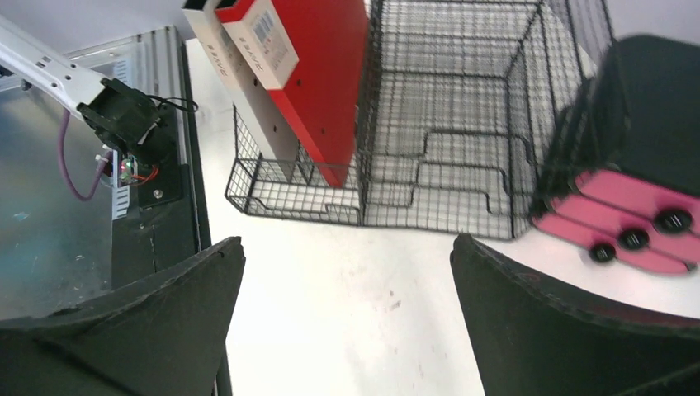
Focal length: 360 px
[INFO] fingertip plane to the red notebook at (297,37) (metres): 0.28
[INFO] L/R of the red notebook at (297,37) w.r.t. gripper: left
